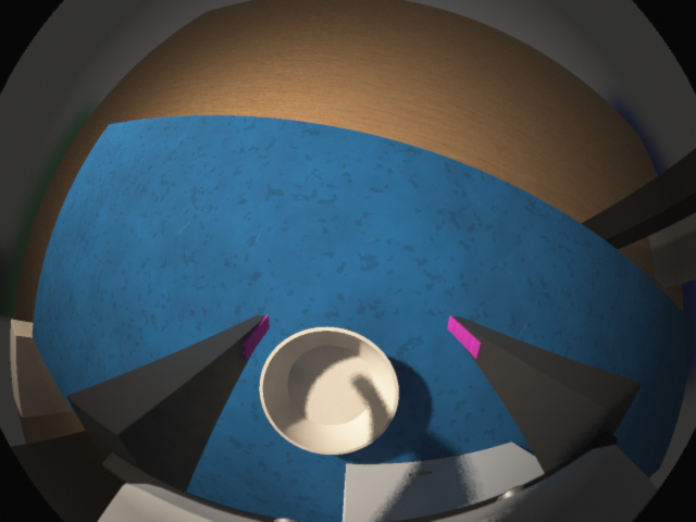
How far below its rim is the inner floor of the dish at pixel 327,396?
2.3 centimeters.
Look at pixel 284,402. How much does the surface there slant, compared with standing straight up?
34°.
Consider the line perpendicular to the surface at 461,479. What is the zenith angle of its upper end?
90°.
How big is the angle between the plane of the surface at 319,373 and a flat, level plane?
0°.
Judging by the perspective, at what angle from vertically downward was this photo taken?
15°.
